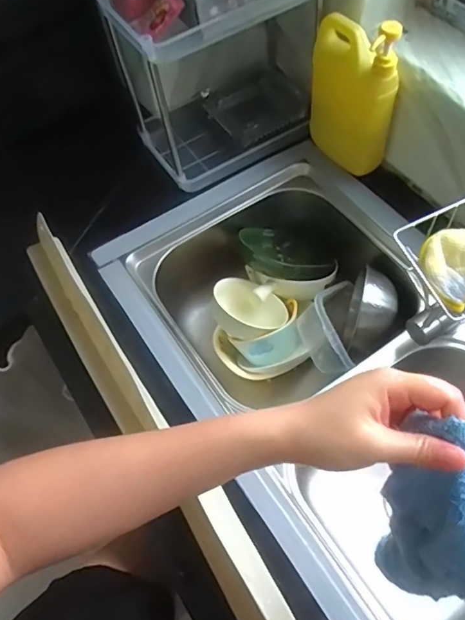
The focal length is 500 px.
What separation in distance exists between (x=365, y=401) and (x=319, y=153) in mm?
669

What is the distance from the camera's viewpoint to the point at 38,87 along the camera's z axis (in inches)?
36.34

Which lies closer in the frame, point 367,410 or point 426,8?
point 367,410

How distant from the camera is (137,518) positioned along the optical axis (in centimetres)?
33.4

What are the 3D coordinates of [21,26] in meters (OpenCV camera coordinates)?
(-0.348, -0.467, 0.858)

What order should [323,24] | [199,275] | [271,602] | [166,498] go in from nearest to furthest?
[166,498], [271,602], [323,24], [199,275]

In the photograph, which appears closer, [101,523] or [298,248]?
[101,523]

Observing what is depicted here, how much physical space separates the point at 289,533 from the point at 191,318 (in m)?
0.449

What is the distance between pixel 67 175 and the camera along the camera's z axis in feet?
3.309

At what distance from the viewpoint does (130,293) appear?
784 millimetres

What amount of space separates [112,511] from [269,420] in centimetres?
12.0

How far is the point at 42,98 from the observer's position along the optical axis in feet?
3.073

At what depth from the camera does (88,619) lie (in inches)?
16.47

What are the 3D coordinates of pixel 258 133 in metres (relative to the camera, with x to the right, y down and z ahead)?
(0.047, -0.310, 0.888)

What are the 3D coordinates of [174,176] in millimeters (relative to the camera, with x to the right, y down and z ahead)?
(-96, -222, 843)

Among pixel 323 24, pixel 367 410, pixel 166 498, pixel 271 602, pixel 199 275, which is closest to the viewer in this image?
pixel 367 410

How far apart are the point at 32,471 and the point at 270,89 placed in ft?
2.748

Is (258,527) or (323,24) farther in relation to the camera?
(323,24)

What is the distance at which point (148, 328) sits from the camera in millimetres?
756

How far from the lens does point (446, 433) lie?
11.54 inches

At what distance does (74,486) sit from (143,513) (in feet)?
0.162

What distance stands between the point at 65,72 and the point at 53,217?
28.7 cm

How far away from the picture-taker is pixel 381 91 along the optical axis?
0.701 metres
